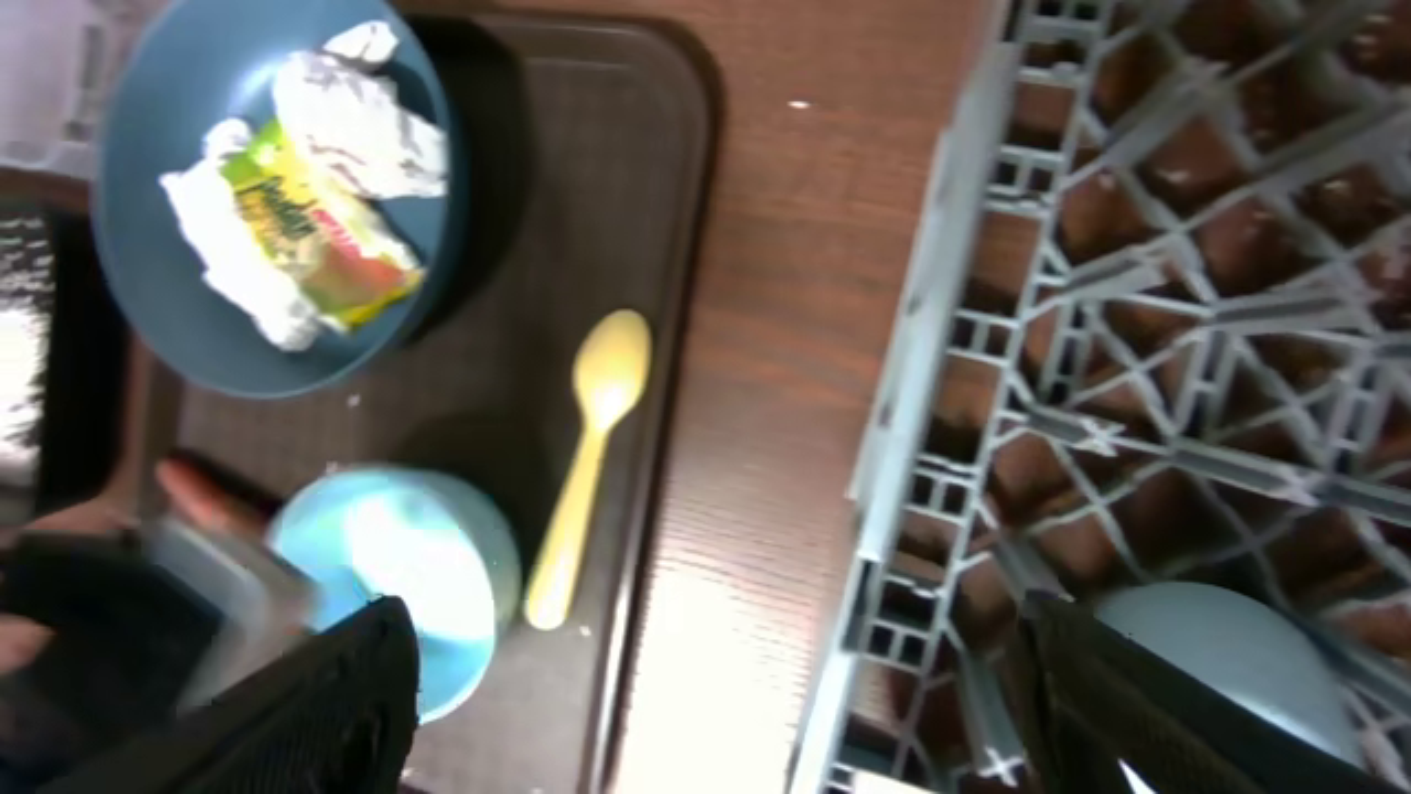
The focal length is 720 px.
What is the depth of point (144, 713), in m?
0.180
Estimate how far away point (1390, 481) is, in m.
0.254
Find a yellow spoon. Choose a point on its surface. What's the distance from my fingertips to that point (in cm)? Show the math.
Where the fingertips would meet: at (697, 656), depth ≈ 9.5 cm
Yellow spoon: at (591, 451), depth ≈ 34.2 cm
Forward = object depth - fingertip depth = 34.2 - 9.5 = 24.7 cm
Right of the fingertips ≈ -5.1 cm
Down from the fingertips ≈ -0.7 cm
Straight-line distance = √(forward² + right² + down²) = √(24.7² + (-5.1)² + (-0.7)²) = 25.2 cm
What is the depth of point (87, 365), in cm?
40.1
